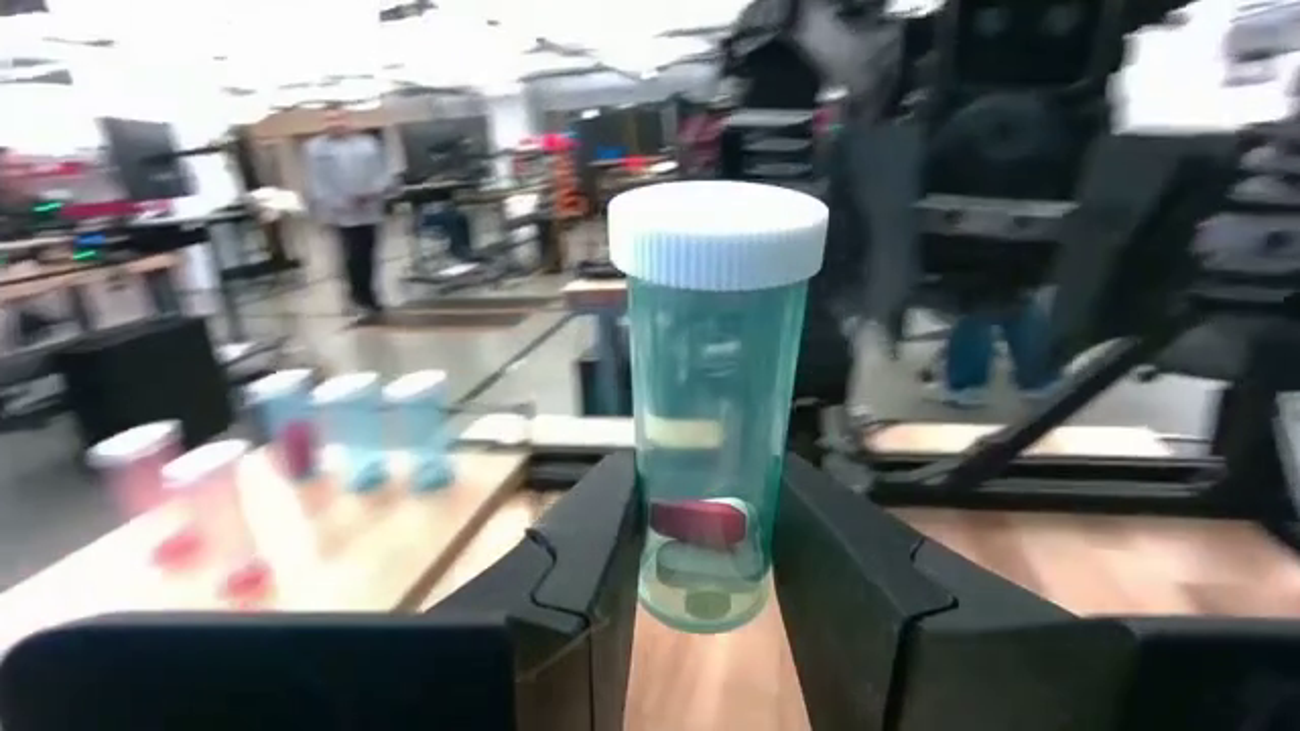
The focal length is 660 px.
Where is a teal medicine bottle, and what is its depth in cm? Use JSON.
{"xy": [716, 407], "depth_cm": 8.4}
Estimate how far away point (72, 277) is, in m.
2.898
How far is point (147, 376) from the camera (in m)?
2.770
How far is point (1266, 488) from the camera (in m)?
0.512
